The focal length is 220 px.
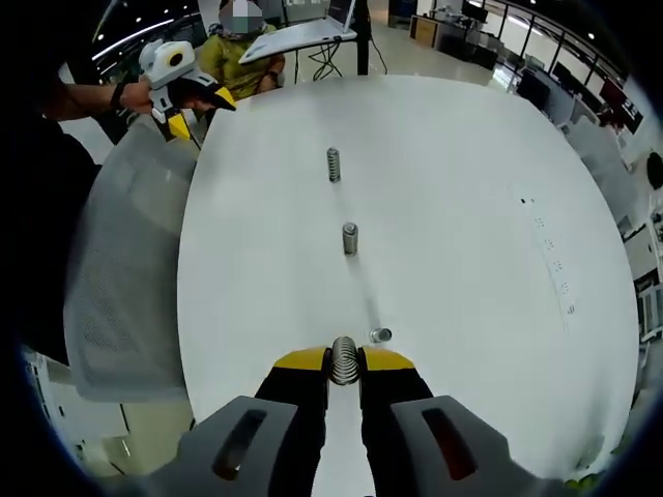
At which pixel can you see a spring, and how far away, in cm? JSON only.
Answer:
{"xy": [344, 359], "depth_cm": 10.7}

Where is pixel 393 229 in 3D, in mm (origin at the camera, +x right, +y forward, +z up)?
(66, 272, 30)

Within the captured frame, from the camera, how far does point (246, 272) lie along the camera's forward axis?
25.6cm

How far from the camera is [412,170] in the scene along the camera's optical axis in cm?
31.0

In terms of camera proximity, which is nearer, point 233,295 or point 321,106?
point 233,295

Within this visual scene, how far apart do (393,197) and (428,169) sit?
3.51 inches

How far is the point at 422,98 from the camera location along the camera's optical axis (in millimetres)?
408

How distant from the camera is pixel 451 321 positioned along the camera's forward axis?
0.224 m

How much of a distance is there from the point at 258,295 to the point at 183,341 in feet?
0.438

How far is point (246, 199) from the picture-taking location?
0.301m

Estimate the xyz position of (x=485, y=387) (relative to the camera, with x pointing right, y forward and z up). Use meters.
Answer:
(0.177, 0.188, -0.165)

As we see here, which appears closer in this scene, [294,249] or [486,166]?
[294,249]

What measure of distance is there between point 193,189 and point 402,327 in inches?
15.73

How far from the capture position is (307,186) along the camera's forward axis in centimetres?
30.3

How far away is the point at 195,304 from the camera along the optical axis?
9.49 inches

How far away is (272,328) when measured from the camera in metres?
0.230

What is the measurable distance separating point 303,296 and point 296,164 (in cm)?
20.8

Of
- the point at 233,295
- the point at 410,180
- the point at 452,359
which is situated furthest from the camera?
the point at 410,180
